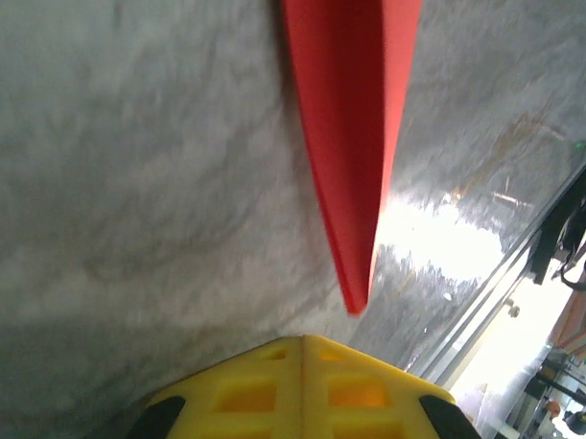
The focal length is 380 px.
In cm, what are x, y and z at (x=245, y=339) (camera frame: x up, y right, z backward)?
(-2.5, -1.0, -7.9)

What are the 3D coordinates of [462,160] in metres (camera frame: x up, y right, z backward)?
(0.019, 0.054, -0.119)

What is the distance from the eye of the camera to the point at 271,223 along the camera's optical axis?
0.071 meters

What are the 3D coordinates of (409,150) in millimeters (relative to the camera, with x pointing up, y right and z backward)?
(17, 29, -95)

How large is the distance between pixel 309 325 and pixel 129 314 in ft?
0.159

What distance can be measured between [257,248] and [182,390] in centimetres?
2.8

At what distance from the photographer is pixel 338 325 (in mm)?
105

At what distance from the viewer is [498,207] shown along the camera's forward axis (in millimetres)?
164

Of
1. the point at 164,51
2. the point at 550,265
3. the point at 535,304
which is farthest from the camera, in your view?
the point at 535,304

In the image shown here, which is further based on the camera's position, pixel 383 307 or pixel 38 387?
pixel 383 307

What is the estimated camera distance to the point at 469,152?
12.0cm

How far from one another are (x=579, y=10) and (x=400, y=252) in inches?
4.66

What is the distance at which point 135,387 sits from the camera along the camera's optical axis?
0.211ft

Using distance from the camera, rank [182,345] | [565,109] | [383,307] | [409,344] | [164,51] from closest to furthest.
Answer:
1. [164,51]
2. [182,345]
3. [383,307]
4. [409,344]
5. [565,109]

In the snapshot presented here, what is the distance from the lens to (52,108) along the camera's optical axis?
0.134 ft

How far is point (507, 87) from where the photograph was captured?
121 millimetres

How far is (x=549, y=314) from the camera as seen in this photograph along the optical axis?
1.577 feet

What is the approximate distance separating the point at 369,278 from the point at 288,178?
0.031 meters

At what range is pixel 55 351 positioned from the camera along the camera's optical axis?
0.052m

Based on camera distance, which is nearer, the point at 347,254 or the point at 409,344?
the point at 347,254

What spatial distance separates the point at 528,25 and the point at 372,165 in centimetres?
9.0

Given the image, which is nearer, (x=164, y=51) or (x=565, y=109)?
(x=164, y=51)

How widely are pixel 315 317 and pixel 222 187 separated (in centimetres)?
4.9
